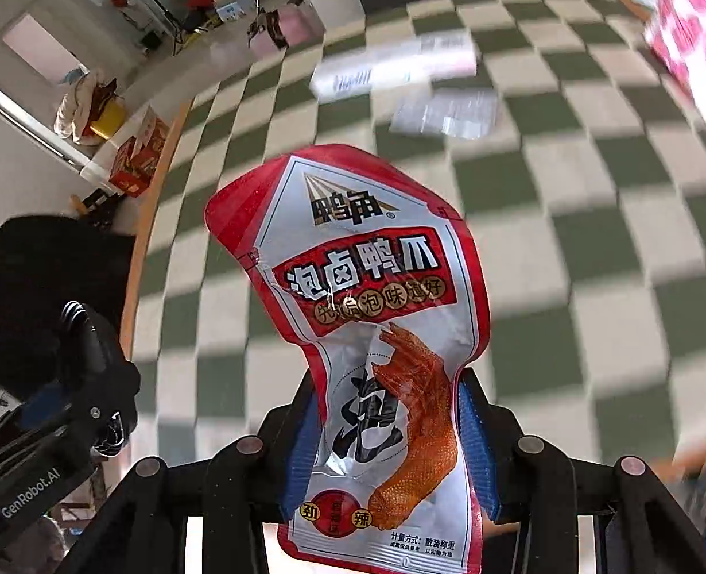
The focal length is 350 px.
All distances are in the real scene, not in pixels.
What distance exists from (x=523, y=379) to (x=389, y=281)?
0.651 feet

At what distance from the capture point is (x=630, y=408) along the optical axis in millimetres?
199

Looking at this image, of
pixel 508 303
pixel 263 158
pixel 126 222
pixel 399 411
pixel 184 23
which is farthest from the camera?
pixel 184 23

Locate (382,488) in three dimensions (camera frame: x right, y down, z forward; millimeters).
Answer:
(8, 60, 93)

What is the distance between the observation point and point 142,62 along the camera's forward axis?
313.5 centimetres

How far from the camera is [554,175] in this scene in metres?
0.282

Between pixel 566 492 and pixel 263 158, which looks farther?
pixel 263 158

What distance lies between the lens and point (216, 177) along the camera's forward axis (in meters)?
0.467

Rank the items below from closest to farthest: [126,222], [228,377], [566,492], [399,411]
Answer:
[566,492] < [399,411] < [228,377] < [126,222]

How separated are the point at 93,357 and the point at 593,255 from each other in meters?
0.356

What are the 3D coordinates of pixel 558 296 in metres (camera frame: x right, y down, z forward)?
(0.165, 0.008, 0.251)

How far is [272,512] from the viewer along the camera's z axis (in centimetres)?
6.5

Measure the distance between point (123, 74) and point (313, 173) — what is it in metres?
4.629

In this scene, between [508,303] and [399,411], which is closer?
[399,411]

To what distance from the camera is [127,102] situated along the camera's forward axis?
275.3cm

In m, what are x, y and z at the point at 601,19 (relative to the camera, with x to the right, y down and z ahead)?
(0.369, -0.421, 0.321)

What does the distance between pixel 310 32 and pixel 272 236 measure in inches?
57.42

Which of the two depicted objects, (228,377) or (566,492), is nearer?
(566,492)

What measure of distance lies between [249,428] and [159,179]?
464 millimetres

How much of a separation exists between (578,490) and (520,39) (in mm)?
522

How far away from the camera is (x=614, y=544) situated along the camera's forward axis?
0.044 m

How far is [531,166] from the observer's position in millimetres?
295

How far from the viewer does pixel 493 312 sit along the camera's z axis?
0.268m
